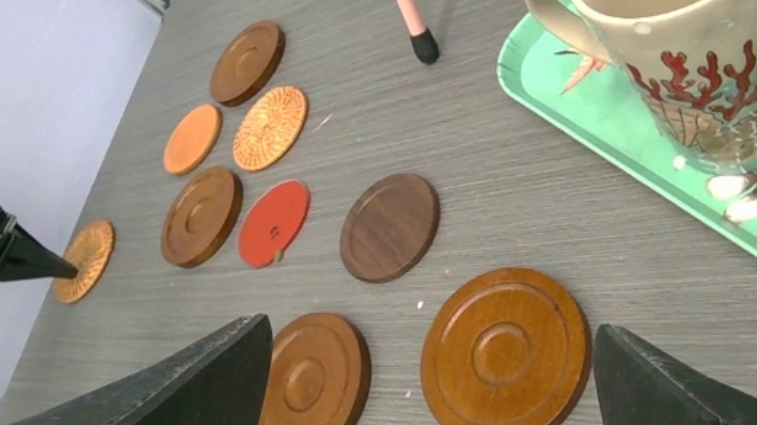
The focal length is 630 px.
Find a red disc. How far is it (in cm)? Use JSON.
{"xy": [278, 213], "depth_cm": 56.4}
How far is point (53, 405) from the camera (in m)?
0.658
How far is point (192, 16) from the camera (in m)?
0.858
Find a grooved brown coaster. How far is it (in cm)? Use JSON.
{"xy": [390, 224], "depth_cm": 47.3}
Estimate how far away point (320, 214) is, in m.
0.534
